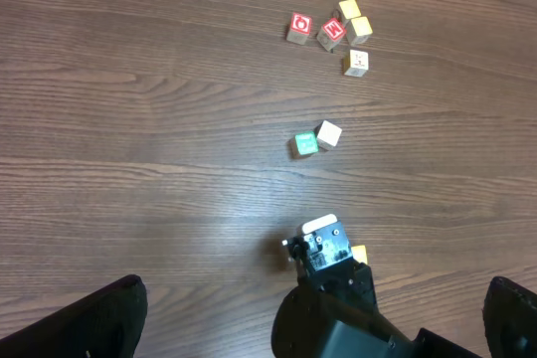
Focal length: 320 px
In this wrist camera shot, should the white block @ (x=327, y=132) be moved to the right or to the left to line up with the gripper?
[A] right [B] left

B

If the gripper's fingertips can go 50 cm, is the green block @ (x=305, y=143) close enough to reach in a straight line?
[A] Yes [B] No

A

